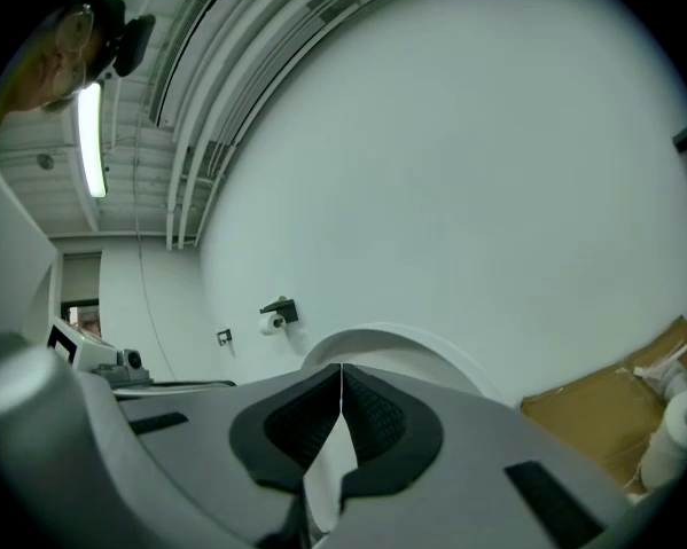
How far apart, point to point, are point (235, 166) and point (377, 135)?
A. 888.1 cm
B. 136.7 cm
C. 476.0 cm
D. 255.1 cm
B
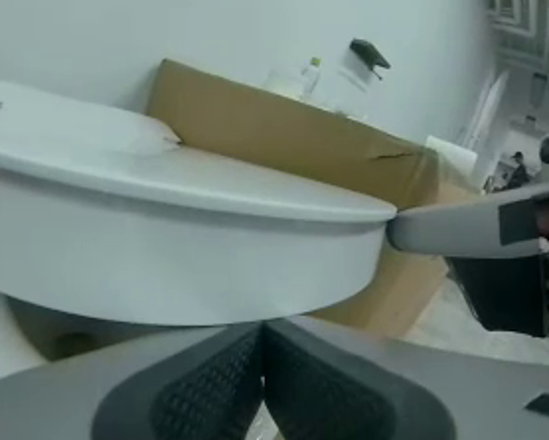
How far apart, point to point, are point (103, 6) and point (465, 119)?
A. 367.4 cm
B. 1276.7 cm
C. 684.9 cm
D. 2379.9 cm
A
